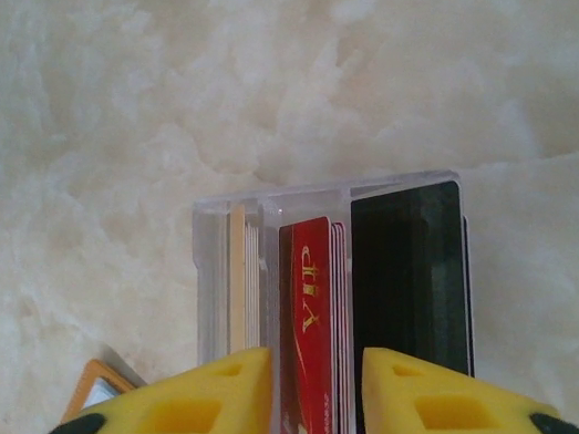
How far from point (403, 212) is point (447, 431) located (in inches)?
2.58

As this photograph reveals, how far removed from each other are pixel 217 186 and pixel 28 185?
145mm

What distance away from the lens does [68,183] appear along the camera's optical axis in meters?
0.27

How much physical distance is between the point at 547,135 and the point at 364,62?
8.1 centimetres

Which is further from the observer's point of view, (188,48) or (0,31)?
(0,31)

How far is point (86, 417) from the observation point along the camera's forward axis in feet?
0.21

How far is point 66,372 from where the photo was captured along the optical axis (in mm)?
258

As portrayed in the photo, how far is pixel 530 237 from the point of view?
15.7cm

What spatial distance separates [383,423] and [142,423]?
38mm

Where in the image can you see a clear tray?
(213, 225)

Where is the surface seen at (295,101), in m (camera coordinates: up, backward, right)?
(0.055, -0.204, 0.003)

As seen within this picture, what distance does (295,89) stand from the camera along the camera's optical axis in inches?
8.06

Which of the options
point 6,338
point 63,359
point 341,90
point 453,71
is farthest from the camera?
point 6,338

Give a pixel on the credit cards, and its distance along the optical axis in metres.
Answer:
[311,306], 0.140 metres

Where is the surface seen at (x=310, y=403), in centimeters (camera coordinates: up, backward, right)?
(-5.9, -13.8, 0.7)

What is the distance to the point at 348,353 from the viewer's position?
0.12 metres

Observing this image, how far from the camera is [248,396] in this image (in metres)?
0.07

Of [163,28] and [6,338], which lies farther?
[6,338]

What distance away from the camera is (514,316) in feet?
0.52
